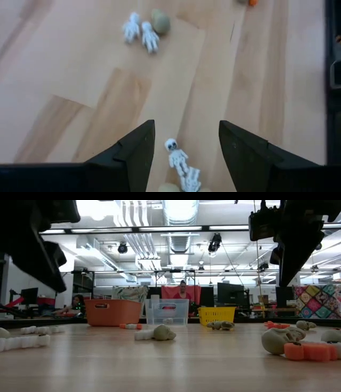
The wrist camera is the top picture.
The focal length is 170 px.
**am I lined up on the tiny white skeleton at <180, 162> to within 28 millimetres**
no

**What's the along-axis gap between the gripper tips and the tiny white skeleton at <180, 162>? [mm]**
~36 millimetres

